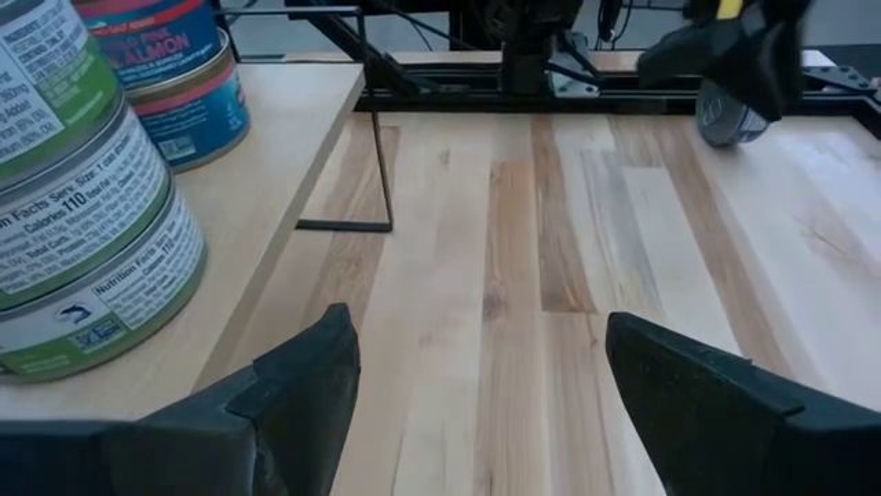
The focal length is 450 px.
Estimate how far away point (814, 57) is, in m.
0.59
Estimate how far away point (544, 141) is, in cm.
48.8
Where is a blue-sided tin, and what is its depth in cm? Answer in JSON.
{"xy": [154, 33], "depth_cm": 18.1}
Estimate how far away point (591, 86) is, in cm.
52.4
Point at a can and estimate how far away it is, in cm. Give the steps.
Position in the image: (190, 109)
Edges: (182, 76), (230, 148)
Apparent size = sqrt((230 - 182)**2 + (148 - 76)**2) = 87 px
Real size ~ 4.1 cm
Distance from the camera = focal length * real size / apparent size = 450 * 4.1 / 87 = 21.2 cm
